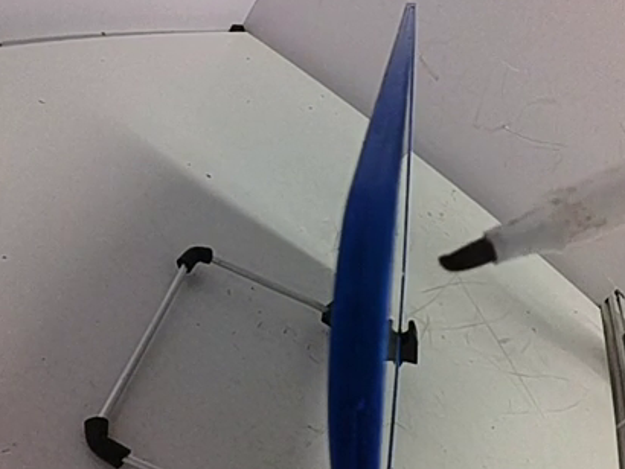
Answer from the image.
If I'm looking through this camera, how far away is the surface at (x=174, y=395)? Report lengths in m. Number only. 0.258
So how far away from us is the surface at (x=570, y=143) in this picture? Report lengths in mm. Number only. 677
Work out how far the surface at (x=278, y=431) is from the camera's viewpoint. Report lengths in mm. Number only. 273
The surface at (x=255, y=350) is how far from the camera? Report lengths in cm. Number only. 31.2
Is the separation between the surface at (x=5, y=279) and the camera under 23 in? yes
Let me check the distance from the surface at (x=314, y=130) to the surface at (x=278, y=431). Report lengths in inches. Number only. 16.9
